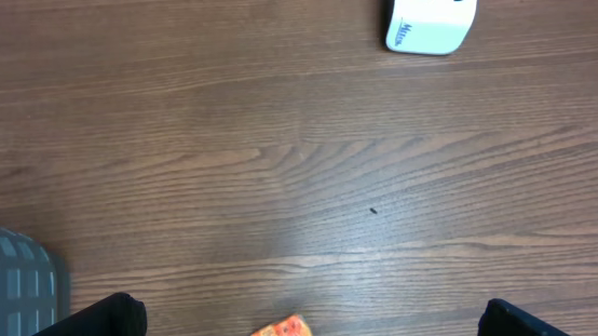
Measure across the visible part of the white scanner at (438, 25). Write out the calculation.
Physical span ~ 8.9 cm
Edge pixels: (389, 25), (471, 25)
Apparent span = 471 - 389 = 82 px
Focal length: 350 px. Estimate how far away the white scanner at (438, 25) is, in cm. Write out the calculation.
Distance = focal length * physical span / apparent span = 350 * 8.9 / 82 = 38.0 cm
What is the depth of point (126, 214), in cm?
37.4
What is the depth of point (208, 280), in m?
0.360
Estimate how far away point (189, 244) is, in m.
0.368
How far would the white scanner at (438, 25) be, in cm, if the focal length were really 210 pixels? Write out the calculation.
Distance = focal length * physical span / apparent span = 210 * 8.9 / 82 = 22.8 cm
